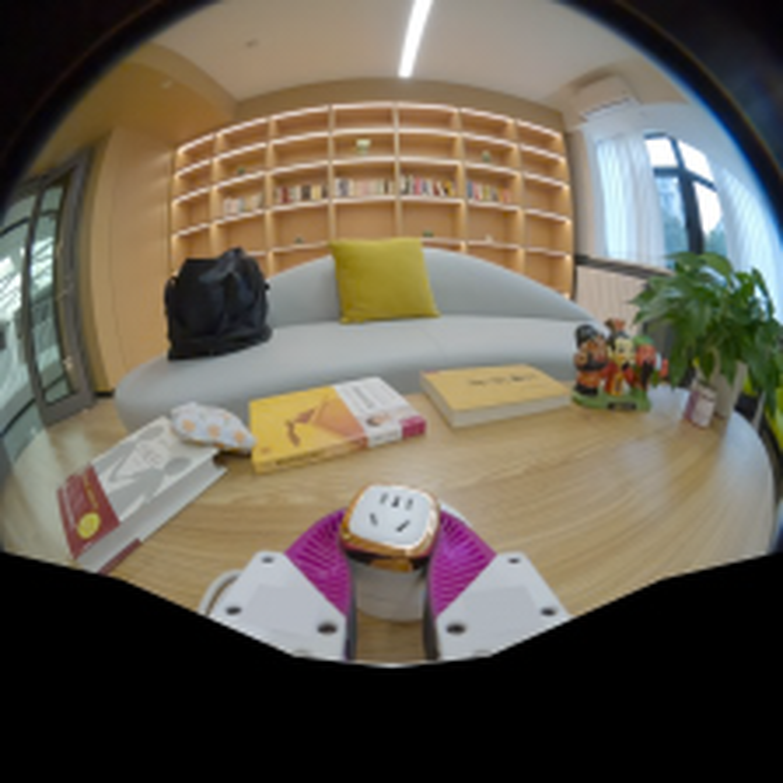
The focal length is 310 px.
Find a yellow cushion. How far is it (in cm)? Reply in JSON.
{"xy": [386, 281], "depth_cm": 116.1}
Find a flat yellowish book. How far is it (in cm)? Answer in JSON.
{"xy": [498, 393], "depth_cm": 40.0}
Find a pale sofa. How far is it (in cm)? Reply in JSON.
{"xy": [491, 337], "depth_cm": 97.0}
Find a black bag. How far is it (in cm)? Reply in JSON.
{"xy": [214, 302], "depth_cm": 76.2}
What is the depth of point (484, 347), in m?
0.860
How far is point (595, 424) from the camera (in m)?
0.357
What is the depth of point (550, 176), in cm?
226.8
